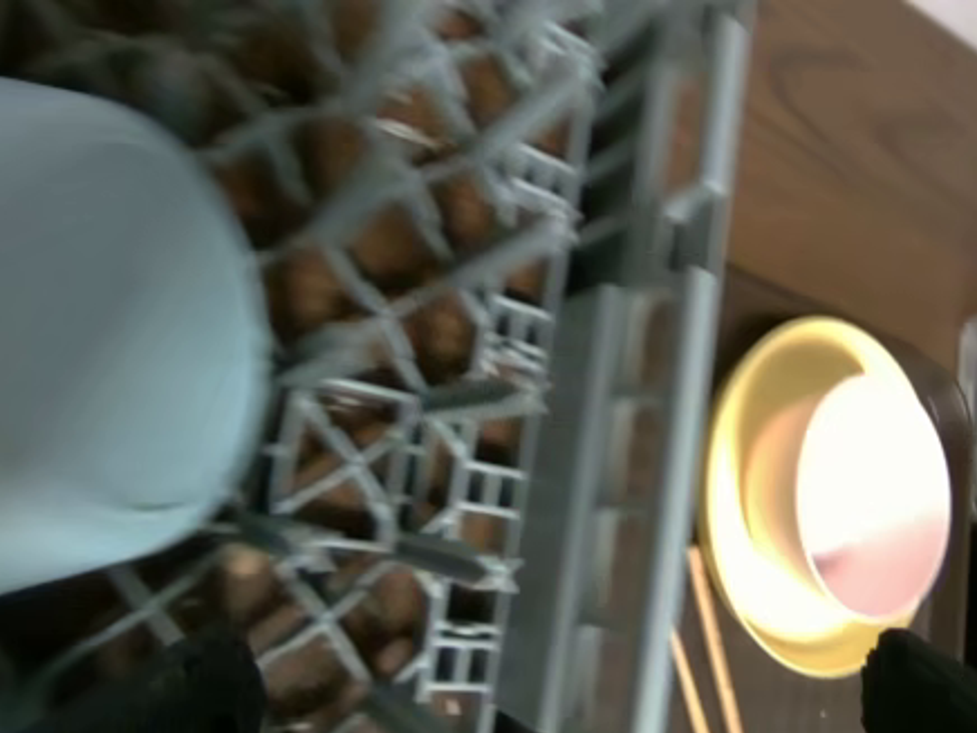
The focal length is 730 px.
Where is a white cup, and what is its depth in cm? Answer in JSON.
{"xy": [54, 346], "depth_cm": 13.5}
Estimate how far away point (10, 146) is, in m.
0.135
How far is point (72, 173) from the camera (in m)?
0.142
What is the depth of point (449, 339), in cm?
29.0
